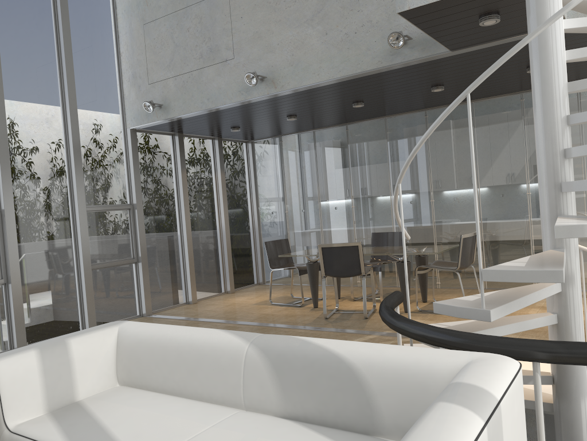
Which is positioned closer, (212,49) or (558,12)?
(558,12)

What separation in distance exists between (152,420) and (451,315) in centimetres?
161

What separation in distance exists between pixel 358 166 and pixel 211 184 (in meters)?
2.51

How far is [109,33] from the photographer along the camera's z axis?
7.15m

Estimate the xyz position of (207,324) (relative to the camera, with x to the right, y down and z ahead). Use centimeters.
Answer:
(-108, 132, 643)

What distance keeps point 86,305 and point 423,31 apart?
514 centimetres

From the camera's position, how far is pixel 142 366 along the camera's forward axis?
301 centimetres

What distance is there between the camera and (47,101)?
6.34m

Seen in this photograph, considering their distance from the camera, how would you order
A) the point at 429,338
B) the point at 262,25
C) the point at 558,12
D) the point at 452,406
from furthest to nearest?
the point at 262,25, the point at 429,338, the point at 558,12, the point at 452,406

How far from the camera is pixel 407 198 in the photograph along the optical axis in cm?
787

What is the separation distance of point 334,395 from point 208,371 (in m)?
0.77

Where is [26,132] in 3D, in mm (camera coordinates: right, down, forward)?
(-3198, -1055, 6092)

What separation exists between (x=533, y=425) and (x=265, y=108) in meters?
4.74

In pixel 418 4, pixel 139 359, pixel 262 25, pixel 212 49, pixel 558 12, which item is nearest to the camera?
pixel 558 12

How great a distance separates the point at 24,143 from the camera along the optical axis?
6.06 metres

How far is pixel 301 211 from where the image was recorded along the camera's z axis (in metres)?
8.97

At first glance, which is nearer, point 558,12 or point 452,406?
point 452,406

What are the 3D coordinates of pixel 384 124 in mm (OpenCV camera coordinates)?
(1443, -1515, 8021)

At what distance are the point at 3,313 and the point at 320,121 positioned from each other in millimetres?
5013

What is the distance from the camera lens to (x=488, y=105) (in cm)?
712

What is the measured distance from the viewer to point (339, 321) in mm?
6003

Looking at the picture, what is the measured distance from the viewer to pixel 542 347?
222cm

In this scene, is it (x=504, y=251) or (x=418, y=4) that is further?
(x=504, y=251)
